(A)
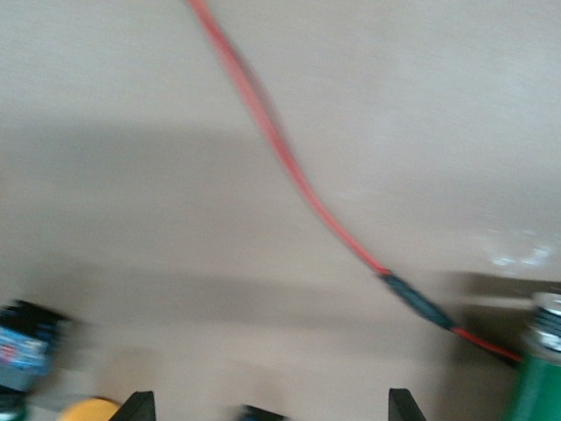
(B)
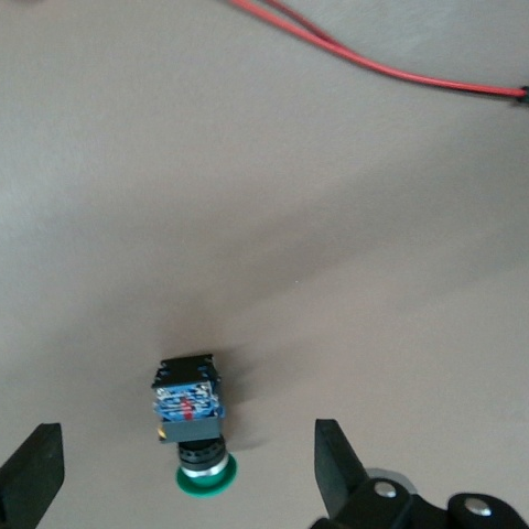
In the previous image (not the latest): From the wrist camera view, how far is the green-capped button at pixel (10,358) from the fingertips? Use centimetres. about 17.2 cm
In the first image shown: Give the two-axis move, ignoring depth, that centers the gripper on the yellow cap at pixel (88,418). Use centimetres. 12.6 cm left, then 5.5 cm down
